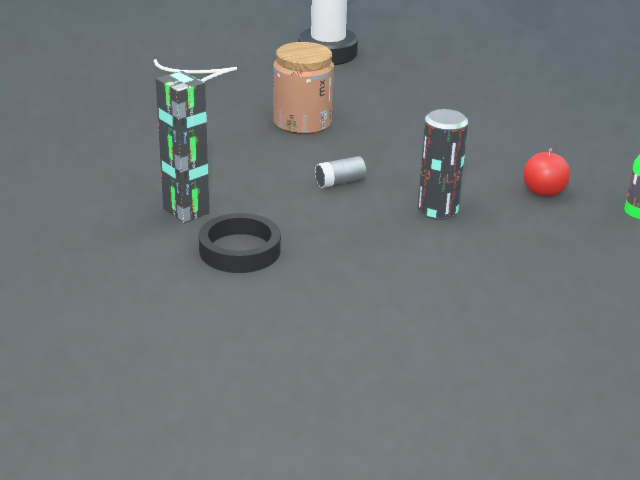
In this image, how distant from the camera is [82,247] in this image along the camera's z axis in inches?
49.54

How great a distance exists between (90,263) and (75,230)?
0.264ft

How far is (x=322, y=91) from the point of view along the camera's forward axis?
1.506m

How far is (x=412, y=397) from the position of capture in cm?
103.9

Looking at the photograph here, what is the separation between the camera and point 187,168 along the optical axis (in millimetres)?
1277

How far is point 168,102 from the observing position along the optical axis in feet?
4.074

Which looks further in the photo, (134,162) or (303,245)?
(134,162)

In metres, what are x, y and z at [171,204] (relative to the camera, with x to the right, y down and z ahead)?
(-0.188, -0.045, 1.320)

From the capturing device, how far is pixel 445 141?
1275mm

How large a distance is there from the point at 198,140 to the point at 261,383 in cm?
35.6

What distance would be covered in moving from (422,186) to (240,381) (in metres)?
0.404

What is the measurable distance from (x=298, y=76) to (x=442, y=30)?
1.750 ft

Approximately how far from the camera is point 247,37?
1.868 metres

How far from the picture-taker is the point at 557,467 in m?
0.960

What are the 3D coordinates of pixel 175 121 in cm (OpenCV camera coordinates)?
(-17.2, -14.1, 124.4)

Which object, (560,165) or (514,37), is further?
(514,37)

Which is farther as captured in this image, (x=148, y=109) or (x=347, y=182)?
(x=148, y=109)

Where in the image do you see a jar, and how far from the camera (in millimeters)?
[303, 88], 1493 millimeters
